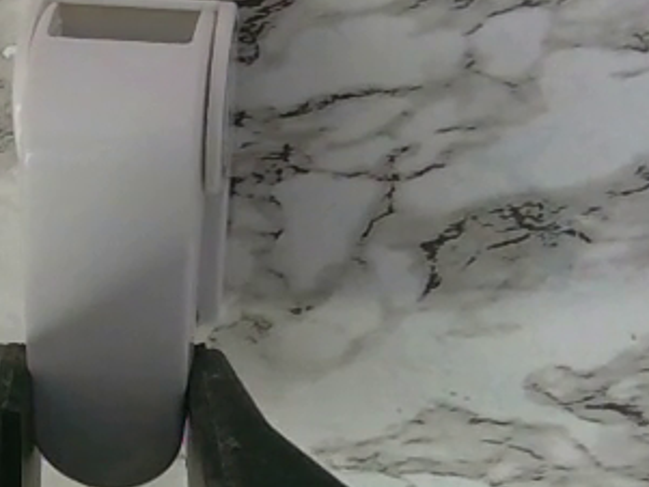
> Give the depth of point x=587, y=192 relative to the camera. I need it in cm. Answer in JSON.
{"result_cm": 14.5}
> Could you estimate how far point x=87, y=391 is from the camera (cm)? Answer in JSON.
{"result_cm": 12.4}
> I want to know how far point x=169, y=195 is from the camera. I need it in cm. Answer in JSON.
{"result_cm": 11.3}
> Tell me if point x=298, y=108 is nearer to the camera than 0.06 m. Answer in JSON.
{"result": false}
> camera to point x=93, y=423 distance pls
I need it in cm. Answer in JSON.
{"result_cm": 12.7}
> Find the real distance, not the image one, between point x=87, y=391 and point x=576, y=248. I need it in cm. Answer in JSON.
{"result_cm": 7.7}
